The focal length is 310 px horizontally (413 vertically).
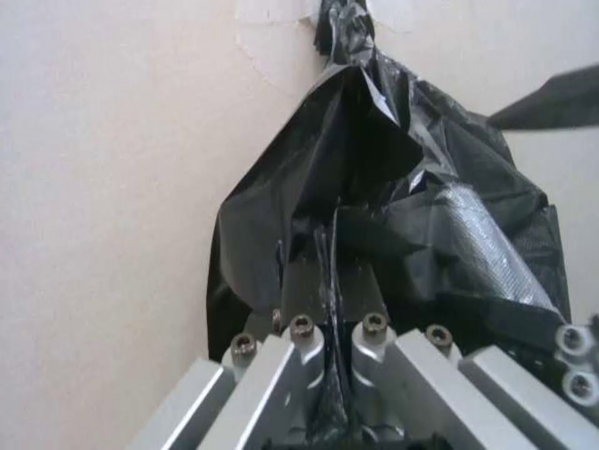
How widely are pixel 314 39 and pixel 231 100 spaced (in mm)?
79

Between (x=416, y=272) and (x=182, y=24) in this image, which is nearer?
(x=416, y=272)

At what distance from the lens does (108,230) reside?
0.23 m

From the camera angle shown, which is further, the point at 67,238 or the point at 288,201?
the point at 67,238

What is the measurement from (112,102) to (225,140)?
0.08m

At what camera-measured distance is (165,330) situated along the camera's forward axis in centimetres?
24.2

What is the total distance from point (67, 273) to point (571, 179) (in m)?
0.53

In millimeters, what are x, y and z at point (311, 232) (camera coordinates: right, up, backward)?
(6, -1, -141)

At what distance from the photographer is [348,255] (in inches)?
5.48

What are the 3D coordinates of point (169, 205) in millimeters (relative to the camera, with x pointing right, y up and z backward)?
(-101, 13, -238)

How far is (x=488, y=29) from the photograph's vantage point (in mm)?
325

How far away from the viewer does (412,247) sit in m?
0.15

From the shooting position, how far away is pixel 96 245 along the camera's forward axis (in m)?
0.22

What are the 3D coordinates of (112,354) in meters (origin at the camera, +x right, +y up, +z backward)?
(-0.141, -0.071, -0.229)

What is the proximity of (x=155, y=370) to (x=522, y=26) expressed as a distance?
452mm

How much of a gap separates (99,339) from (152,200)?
3.39 inches

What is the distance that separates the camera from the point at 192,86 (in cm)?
23.6

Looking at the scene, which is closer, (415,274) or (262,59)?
(415,274)

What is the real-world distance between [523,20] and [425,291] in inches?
13.07

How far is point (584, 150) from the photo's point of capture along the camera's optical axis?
37.5cm

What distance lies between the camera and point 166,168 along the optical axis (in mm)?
235
